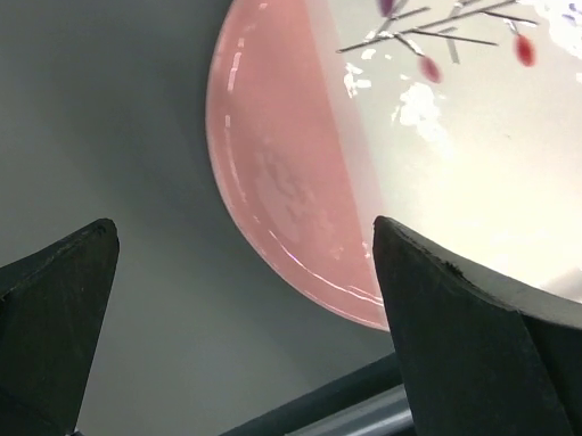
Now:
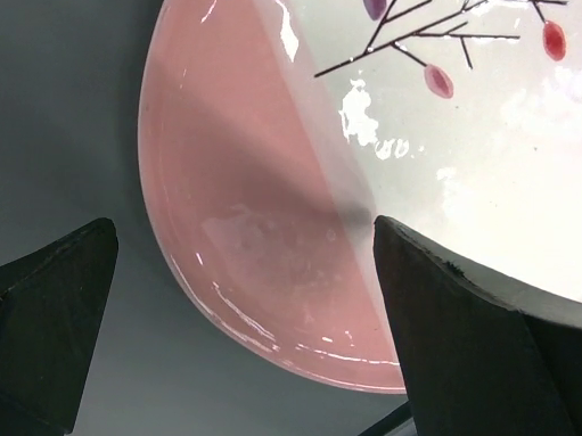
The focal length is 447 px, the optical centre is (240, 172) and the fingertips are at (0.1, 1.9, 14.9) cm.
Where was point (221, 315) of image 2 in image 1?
[259, 244]
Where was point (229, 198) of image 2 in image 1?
[268, 151]
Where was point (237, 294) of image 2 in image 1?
[271, 228]
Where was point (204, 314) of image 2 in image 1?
[247, 240]
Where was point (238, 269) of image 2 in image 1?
[272, 205]
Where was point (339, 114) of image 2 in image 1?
[352, 83]
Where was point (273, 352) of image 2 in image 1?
[297, 280]
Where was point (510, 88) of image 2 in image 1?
[488, 83]
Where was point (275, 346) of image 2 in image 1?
[298, 275]
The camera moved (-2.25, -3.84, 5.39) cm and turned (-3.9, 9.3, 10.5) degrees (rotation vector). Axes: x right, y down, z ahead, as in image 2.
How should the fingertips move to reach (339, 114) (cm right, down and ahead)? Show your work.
In image 1: (352, 83)
Lens distortion: small
With the camera's turn undone = (352, 83) rotated by (3.9, -9.3, -10.5) degrees = (258, 41)
Shift in x = 258 − 339 = -81 px
Pixels from centre = 258 − 240 = 18 px
Depth = (focal length × move right − pixels from centre × move ahead) ÷ shift = (447 × (-2.25) − 18 × 5.39) ÷ (-81) = (-1005.75 − 97.02) ÷ (-81) = -1102.77 ÷ (-81) = 13.6 cm
Right of the camera = (x − centre x) × depth ÷ focal length = (339 − 240) × 13.6 ÷ 447 = 3.0 cm
Down from the camera = (y − centre y) × depth ÷ focal length = (114 − 172) × 13.6 ÷ 447 = -1.8 cm
Offset = (right, down, depth) − fingertips = (3.0, -1.8, 13.6) − (0.1, 1.9, 14.9) = (2.9, -3.7, -1.3) cm
Between the fingers? no
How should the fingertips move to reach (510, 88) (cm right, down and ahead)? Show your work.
In image 1: (488, 83)
Lens distortion: small
With the camera's turn undone = (488, 83) rotated by (3.9, -9.3, -10.5) degrees = (383, 23)
Shift in x = 383 − 510 = -127 px
Pixels from centre = 383 − 240 = 143 px
Depth = (focal length × move right − pixels from centre × move ahead) ÷ shift = (447 × (-2.25) − 143 × 5.39) ÷ (-127) = (-1005.75 − 770.77) ÷ (-127) = -1776.52 ÷ (-127) = 14.0 cm
Right of the camera ≈ 8.6 cm
Down from the camera ≈ -2.7 cm
Offset = (right, down, depth) − fingertips = (8.6, -2.7, 14.0) − (0.1, 1.9, 14.9) = (8.5, -4.6, -0.9) cm
Between the fingers? no
